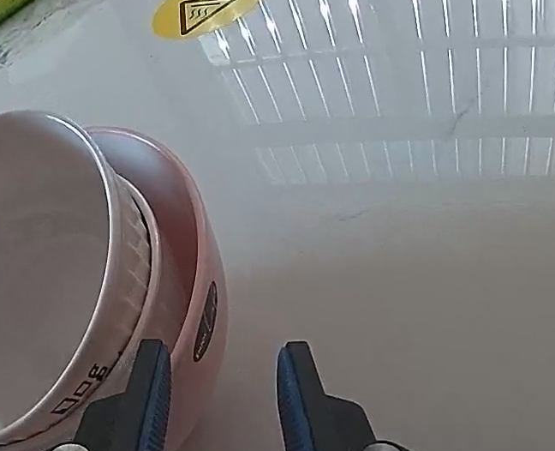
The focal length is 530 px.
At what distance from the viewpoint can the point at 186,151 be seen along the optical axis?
11.85 inches

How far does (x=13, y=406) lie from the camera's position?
0.161 m

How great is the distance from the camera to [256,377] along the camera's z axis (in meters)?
0.209

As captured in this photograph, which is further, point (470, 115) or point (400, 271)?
point (470, 115)

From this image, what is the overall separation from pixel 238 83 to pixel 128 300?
221mm

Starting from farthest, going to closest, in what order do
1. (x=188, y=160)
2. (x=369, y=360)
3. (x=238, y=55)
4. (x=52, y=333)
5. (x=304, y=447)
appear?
1. (x=238, y=55)
2. (x=188, y=160)
3. (x=369, y=360)
4. (x=52, y=333)
5. (x=304, y=447)

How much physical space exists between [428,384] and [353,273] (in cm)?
5.9

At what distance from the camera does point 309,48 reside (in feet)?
1.068

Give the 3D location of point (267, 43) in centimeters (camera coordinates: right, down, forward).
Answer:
(-0.5, -12.3, 34.3)

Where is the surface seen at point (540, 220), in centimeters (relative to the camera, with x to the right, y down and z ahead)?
(11.6, -0.2, 21.2)

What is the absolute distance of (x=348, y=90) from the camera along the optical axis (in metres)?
0.292

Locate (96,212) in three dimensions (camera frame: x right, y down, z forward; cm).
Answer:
(-6.3, -0.5, 17.8)

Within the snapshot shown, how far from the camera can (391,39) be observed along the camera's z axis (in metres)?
0.309

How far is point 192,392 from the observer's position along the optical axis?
0.149m

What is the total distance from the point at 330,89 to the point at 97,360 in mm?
219

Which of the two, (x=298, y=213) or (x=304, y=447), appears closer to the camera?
(x=304, y=447)

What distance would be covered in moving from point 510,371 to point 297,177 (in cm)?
13.9

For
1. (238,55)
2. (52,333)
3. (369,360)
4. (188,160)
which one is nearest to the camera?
(52,333)

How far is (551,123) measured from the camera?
0.238 m

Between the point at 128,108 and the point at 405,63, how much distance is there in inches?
7.26

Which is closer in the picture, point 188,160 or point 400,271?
point 400,271

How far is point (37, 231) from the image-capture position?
18.7 cm
